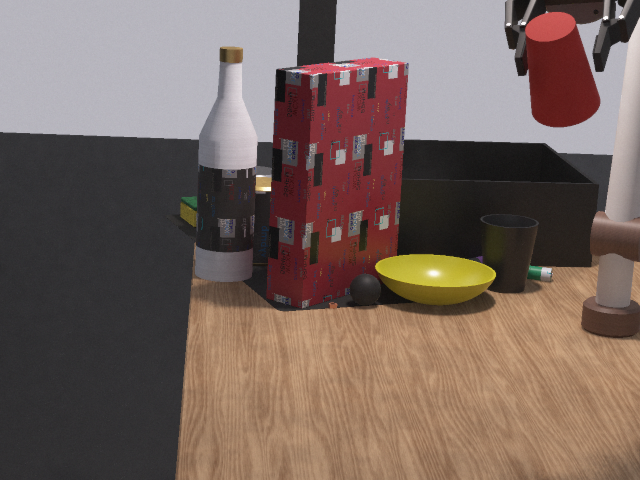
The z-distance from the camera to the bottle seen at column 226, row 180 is 6.6 feet.
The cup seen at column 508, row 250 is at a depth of 6.6 feet.
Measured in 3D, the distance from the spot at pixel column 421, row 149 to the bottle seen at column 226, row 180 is 1.7 feet.
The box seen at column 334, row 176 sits 6.3 feet from the camera.
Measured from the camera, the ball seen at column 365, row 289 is 6.4 feet away.
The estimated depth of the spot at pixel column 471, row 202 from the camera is 7.1 feet.
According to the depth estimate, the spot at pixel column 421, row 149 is 8.0 feet from the camera.
